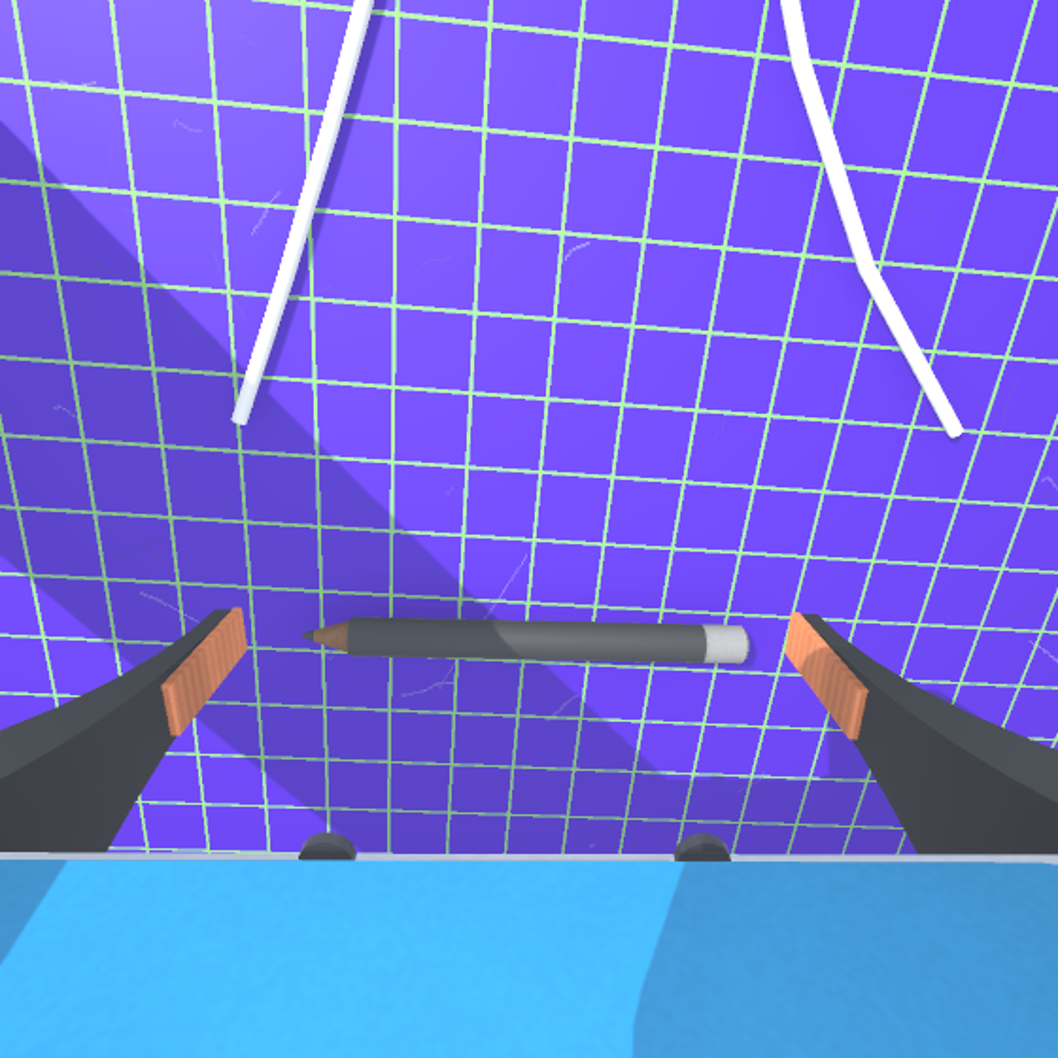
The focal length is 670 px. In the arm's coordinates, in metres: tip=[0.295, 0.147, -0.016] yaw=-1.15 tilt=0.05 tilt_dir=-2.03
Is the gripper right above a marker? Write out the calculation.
Marker: at (535, 639)
Where the gripper would land: (513, 529)
Gap right in the image: about 0.007 m
Gap up in the image: about -0.029 m
Image right, in the arm's axes = (cos(yaw), sin(yaw)) = (cos(-1.15), sin(-1.15)) = (0.408, -0.913)
Image up, in the arm's axes = (-sin(yaw), cos(yaw)) = (0.913, 0.408)
Move = gap right * image right + gap up * image up = 0.007 * (0.408, -0.913) + (-0.029) * (0.913, 0.408) = (-0.024, -0.018) m
New position = tip + move = (0.295, 0.147) + (-0.024, -0.018) = (0.271, 0.129) m
Distance to move = sqrt((-0.024)^2 + (-0.018)^2) = 0.030 m
Lined up (within 0.02 m)? 0.030 >= 0.02, so no
